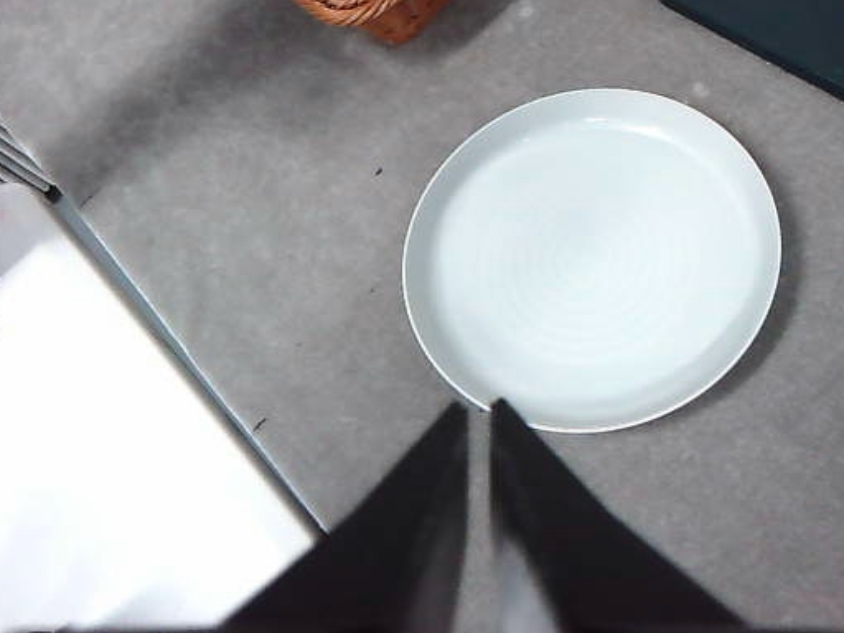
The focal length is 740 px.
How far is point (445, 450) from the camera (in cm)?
10.2
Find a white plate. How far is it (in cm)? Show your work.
Location: (592, 244)
Endpoints: (404, 260), (778, 260)
Apparent size = 778 - 404 = 374 px
Actual size: about 18.4 cm
Depth = focal length * actual size / apparent size = 740 * 18.4 / 374 = 36.4 cm
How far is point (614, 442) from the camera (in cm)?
34.0
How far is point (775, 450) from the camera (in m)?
0.32
